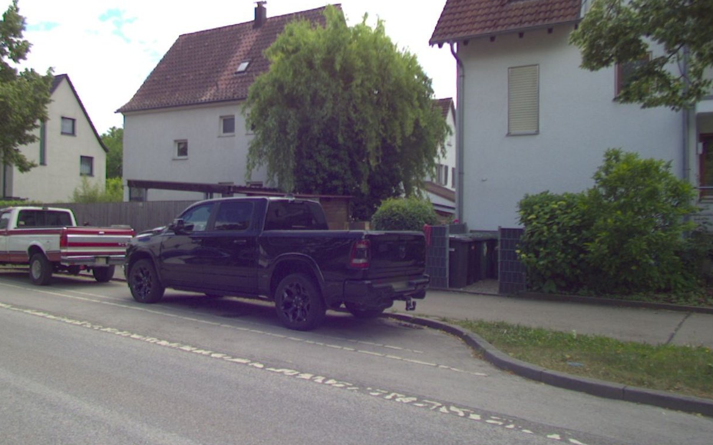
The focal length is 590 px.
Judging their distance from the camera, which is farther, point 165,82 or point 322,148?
point 165,82

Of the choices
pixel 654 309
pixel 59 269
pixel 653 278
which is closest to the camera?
pixel 654 309

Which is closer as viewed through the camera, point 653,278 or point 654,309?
point 654,309

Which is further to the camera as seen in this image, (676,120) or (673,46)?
(676,120)

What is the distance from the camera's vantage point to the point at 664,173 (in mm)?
10815

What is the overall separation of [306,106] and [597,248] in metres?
9.03

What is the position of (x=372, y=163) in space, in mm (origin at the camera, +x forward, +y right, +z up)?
(18003, 440, 1733)

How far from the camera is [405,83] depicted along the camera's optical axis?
63.2ft

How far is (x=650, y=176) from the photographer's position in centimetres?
1062

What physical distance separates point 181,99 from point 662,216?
19256 mm

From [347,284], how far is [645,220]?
18.7 ft

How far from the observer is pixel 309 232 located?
8.45m

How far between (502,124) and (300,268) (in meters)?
8.21

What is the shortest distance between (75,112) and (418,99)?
96.1 feet

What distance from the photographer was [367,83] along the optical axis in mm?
17640

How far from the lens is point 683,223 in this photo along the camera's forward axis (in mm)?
10986

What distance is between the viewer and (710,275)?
39.1 ft

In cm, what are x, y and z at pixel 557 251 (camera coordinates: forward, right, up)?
(1104, 348, -47)

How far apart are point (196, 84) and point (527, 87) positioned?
624 inches

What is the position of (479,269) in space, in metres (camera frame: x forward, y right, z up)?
(13.66, 2.67, -1.00)

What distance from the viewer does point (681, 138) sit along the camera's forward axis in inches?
534

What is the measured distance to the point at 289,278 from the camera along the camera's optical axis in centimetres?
843

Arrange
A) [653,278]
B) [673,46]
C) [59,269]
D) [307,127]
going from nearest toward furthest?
1. [673,46]
2. [653,278]
3. [59,269]
4. [307,127]
